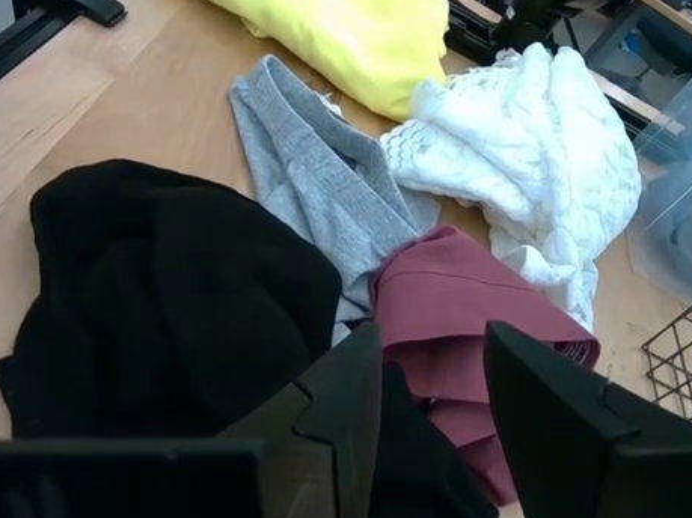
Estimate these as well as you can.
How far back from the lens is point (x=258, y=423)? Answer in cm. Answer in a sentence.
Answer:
In camera coordinates, point (x=258, y=423) has a depth of 6.2 cm.
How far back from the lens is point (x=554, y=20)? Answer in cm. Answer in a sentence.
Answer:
In camera coordinates, point (x=554, y=20) has a depth of 51.5 cm.
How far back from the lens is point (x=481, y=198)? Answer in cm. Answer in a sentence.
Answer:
In camera coordinates, point (x=481, y=198) has a depth of 33.3 cm.
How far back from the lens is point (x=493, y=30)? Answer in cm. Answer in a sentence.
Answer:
In camera coordinates, point (x=493, y=30) has a depth of 55.7 cm.
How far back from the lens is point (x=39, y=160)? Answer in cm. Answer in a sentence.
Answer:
In camera coordinates, point (x=39, y=160) has a depth of 26.5 cm.
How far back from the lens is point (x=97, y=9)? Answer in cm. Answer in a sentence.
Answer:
In camera coordinates, point (x=97, y=9) has a depth of 33.6 cm.
